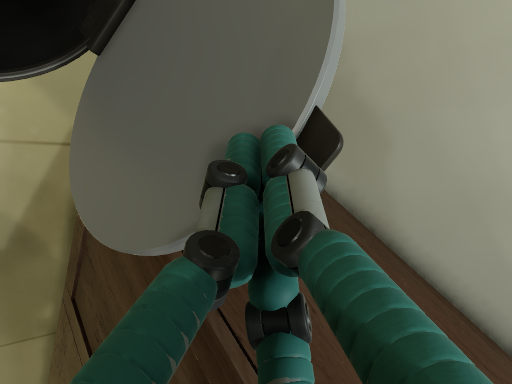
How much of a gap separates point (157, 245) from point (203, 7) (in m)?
0.17

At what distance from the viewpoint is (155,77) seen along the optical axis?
0.27m

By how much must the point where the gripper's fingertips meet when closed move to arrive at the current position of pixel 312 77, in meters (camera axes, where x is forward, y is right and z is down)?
(0.018, 0.024, -0.043)

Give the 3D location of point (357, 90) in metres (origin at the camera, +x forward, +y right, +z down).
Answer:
(0.743, 0.199, -0.199)

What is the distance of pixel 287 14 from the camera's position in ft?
0.68

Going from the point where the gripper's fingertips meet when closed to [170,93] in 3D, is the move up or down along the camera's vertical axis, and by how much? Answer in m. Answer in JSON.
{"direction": "up", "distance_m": 0.053}

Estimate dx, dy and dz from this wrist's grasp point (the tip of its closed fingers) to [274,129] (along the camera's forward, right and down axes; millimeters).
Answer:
(-4, 5, -14)

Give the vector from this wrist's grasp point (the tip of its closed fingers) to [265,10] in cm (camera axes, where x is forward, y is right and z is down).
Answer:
(5.4, 0.2, -9.3)

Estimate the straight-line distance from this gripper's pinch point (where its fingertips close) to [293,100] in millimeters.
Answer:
41

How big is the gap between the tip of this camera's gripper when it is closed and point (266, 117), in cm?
3.8

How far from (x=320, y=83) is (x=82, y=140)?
21.6 centimetres

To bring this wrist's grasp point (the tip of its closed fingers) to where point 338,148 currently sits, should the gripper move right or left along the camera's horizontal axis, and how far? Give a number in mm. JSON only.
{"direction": "right", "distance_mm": 34}

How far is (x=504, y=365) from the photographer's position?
0.52m

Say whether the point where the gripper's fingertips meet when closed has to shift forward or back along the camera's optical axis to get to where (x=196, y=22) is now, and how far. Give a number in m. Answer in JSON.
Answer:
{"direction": "forward", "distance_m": 0.094}

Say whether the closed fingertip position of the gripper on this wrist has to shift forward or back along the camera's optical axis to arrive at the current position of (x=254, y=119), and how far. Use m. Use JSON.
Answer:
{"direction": "forward", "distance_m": 0.033}

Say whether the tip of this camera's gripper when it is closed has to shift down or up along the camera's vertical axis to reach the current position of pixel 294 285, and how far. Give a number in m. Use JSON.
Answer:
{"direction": "down", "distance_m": 0.041}

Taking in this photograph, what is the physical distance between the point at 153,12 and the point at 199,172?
0.17 metres

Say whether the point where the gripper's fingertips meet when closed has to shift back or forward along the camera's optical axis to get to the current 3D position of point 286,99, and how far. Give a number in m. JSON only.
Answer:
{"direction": "forward", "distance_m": 0.024}

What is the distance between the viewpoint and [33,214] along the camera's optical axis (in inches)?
31.52

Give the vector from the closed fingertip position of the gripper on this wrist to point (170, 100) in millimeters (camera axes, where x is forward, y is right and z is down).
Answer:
(85, -60, -48)
